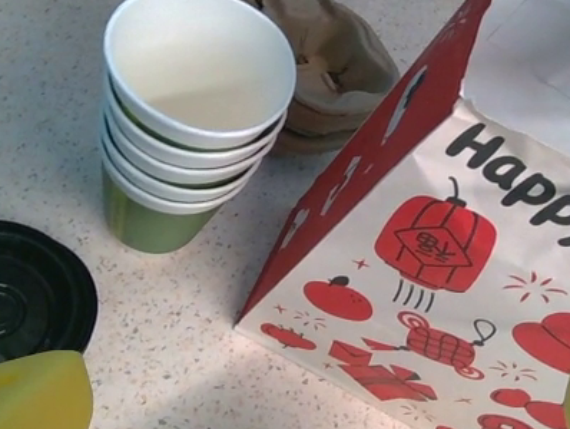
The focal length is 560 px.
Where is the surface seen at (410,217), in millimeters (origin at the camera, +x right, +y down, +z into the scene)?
(51, 1, 222)

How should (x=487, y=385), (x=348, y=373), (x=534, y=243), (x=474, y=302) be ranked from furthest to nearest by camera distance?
(x=348, y=373) > (x=487, y=385) > (x=474, y=302) > (x=534, y=243)

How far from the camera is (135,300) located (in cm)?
37.5

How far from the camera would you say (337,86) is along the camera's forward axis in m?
0.44

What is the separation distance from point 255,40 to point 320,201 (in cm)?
10.0

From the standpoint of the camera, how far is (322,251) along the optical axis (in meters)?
0.27

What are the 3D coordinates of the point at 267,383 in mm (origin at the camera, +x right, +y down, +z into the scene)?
(-11, 112, 380)

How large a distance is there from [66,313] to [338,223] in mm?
161

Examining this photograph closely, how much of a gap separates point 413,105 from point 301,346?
198 mm

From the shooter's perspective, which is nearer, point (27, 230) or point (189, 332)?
point (27, 230)

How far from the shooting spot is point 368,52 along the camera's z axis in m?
0.42

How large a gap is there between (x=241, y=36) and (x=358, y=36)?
17.1 cm

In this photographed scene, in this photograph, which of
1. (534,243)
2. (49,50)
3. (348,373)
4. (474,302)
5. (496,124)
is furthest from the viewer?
(49,50)

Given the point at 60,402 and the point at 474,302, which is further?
the point at 474,302

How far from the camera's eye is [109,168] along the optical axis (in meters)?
0.29

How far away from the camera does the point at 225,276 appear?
1.322ft

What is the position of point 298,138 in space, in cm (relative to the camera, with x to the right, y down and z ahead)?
(1.0, -5.5, 40.4)

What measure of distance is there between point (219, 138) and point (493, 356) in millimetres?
172

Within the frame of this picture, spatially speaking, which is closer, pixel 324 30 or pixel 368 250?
pixel 368 250

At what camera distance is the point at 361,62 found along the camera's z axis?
42.5 centimetres

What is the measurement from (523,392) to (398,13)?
1.453 ft

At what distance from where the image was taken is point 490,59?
0.26 meters

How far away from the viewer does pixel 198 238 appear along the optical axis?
40.8 centimetres
